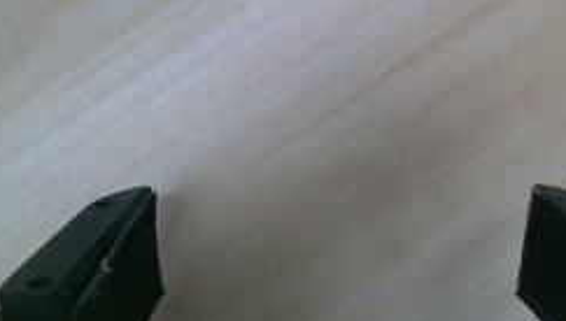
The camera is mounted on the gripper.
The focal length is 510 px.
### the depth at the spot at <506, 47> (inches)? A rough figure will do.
5 in

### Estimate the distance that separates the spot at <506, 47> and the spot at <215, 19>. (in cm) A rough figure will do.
7 cm

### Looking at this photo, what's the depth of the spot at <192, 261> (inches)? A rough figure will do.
5 in

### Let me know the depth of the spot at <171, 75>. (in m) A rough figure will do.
0.12 m

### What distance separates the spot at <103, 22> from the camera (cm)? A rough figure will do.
12 cm

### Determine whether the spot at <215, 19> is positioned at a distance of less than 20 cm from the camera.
Yes

